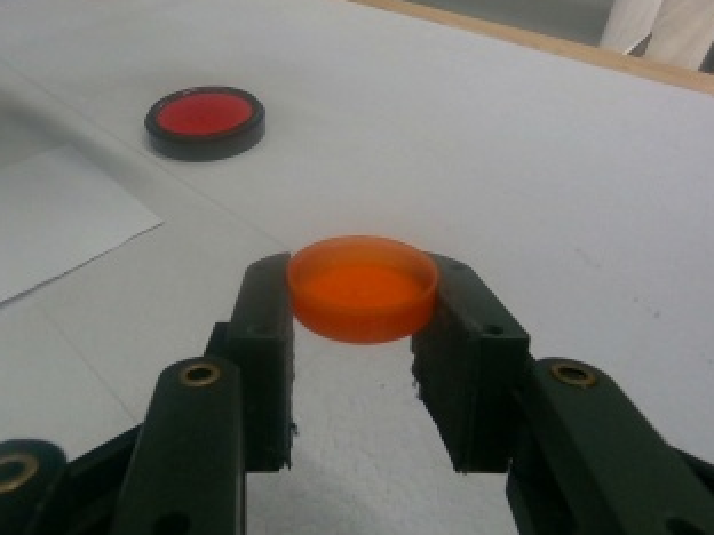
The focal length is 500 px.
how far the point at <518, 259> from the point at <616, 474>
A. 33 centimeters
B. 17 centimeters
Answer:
B
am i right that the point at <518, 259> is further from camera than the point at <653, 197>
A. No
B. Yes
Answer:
A
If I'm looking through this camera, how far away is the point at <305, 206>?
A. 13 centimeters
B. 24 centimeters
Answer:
B
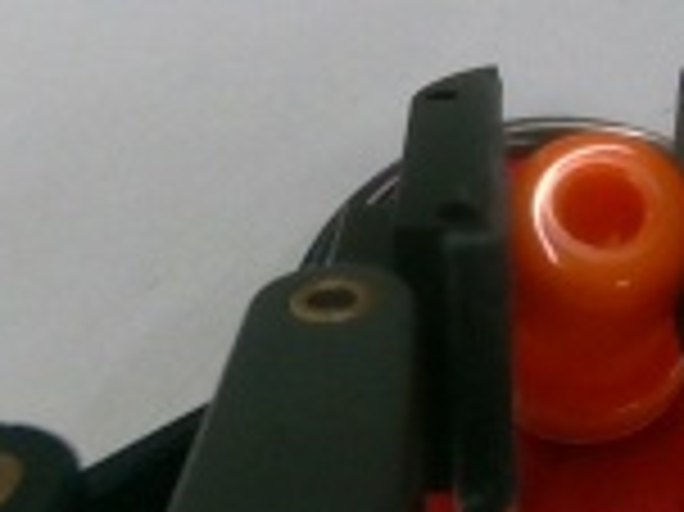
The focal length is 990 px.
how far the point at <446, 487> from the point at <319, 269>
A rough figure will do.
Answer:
2 centimeters.
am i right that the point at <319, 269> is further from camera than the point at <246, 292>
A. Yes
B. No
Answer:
B
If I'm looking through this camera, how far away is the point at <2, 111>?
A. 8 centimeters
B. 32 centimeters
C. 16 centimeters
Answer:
C
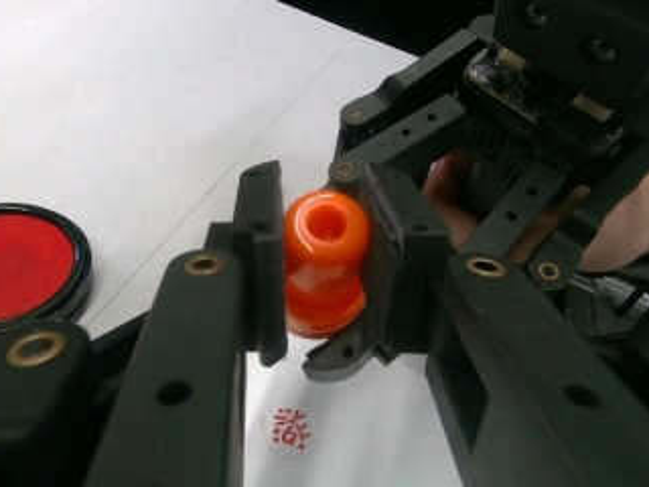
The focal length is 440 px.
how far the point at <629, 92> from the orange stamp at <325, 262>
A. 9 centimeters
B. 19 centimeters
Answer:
A
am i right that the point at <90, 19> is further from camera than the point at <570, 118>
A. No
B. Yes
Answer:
B
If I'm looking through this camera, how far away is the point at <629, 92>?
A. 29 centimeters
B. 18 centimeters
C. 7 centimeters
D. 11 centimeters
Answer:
D
